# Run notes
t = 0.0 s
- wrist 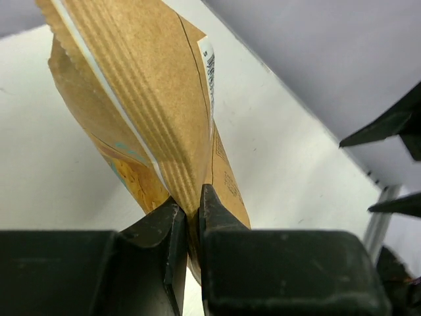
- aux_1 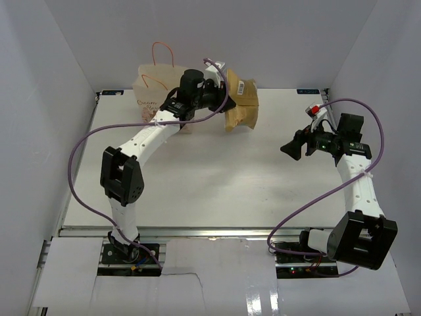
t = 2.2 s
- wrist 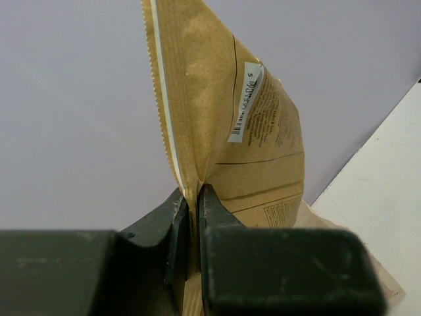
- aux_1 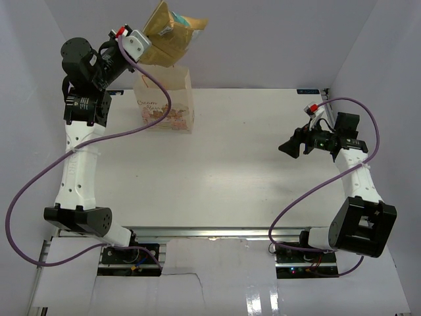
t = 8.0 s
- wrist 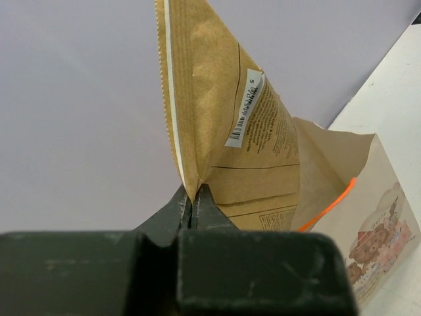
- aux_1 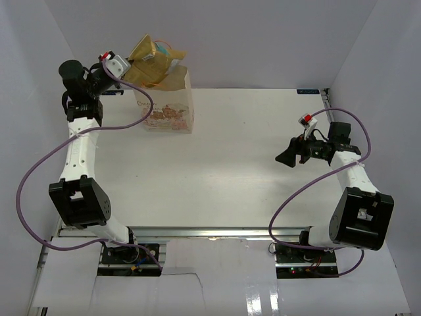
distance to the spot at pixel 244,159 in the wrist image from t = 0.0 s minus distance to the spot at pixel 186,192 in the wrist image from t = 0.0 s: 14.8 inches
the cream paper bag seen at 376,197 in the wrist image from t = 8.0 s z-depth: 11.5 inches
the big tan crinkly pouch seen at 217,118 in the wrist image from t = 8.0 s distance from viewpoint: 4.7 inches
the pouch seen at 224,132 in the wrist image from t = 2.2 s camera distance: 5.2 inches
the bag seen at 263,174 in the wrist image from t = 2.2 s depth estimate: 6.9 inches
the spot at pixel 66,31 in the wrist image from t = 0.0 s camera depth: 2.7 inches
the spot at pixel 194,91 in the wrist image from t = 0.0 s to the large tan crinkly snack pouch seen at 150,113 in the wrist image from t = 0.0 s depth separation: 0.9 inches
